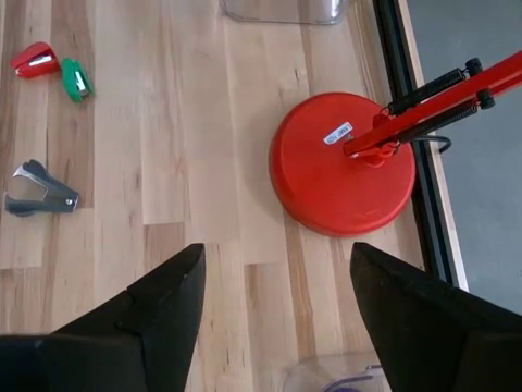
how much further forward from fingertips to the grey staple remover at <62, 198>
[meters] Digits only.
0.193

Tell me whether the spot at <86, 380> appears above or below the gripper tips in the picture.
below

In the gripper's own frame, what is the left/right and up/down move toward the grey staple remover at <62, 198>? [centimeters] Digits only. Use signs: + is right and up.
-17.7, -5.6

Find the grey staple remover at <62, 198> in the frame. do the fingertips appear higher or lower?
lower

